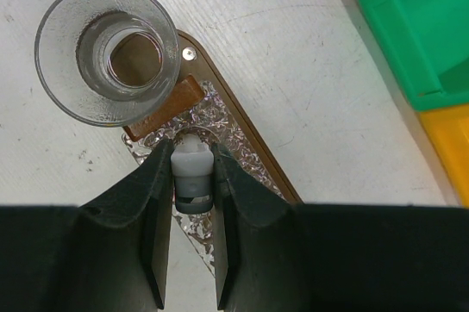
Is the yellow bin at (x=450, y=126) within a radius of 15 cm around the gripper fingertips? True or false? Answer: False
